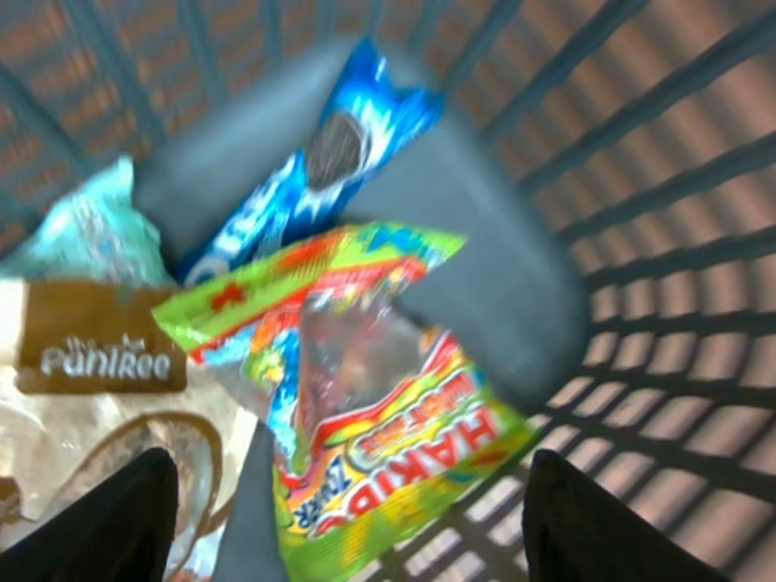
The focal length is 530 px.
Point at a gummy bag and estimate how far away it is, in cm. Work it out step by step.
Location: (366, 390)
Endpoints: (292, 246), (432, 518)
Apparent span = √((432 − 292)² + (518 − 246)²) = 306 px
Actual span ≈ 14.7 cm
Depth = focal length × actual span ÷ apparent span = 530 × 14.7 ÷ 306 = 25.5 cm
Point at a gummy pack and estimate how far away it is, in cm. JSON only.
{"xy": [377, 115], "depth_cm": 28.2}
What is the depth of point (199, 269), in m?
0.253
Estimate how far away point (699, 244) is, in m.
0.219
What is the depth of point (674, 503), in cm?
17.3
